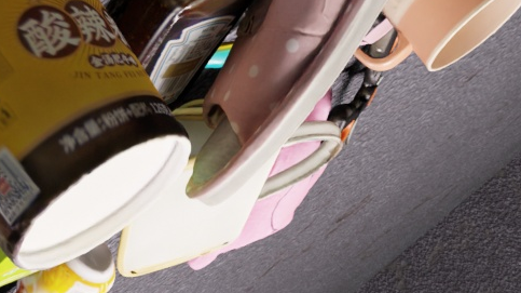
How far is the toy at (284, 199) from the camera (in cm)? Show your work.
Edge pixels: (330, 95), (191, 268)
Real span: about 20.1 cm
Apparent span = sqrt((330 - 191)^2 + (268 - 95)^2) = 222 px
Focal length: about 990 px
Depth = focal length * real span / apparent span = 990 * 20.1 / 222 = 89.6 cm
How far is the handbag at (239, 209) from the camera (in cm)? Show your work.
Edge pixels: (118, 273), (328, 94)
Real span: about 20.9 cm
Apparent span = sqrt((328 - 118)^2 + (273 - 94)^2) = 276 px
Depth = focal length * real span / apparent span = 990 * 20.9 / 276 = 75.0 cm
